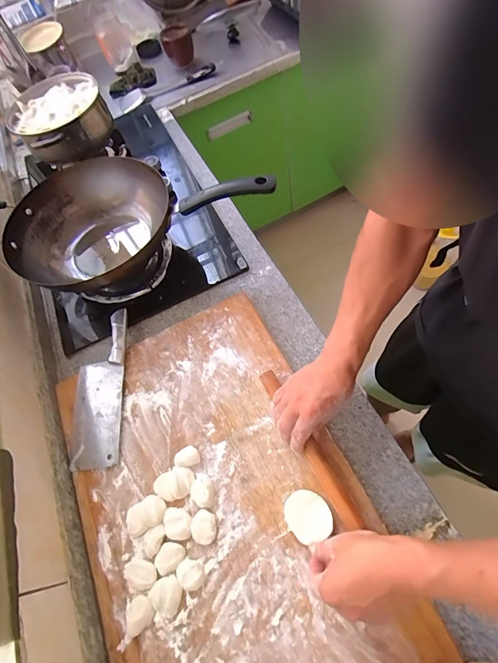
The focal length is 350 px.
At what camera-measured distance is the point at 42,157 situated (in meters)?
0.843

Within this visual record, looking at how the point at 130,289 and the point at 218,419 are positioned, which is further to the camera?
the point at 130,289

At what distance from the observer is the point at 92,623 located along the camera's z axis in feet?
1.492

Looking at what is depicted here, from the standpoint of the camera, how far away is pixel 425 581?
317mm

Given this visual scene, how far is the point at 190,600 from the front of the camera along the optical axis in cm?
45.5

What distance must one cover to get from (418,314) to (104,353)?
1.968 ft

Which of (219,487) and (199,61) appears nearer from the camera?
(219,487)

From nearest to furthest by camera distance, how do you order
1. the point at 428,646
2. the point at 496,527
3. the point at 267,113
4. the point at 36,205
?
the point at 428,646, the point at 36,205, the point at 496,527, the point at 267,113

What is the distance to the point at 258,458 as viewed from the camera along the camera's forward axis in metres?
0.525

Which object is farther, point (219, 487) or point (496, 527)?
point (496, 527)

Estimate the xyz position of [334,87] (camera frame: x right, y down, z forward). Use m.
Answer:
(0.322, -0.923, 1.302)

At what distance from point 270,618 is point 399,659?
15.2 centimetres

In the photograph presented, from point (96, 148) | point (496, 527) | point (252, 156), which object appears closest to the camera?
point (496, 527)

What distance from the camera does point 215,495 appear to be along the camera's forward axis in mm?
510

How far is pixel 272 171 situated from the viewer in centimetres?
143.6

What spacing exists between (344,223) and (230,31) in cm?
102.6

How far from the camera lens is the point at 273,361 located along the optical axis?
23.29 inches

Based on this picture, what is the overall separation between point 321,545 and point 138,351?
43.2cm

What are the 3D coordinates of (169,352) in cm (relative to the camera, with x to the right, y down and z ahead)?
(-14.4, 3.9, 63.1)

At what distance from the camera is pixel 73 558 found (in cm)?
48.4

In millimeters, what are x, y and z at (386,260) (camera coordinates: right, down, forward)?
(174, -91, 438)

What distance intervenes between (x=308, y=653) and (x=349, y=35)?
5.324ft

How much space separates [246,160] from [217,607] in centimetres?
137.6
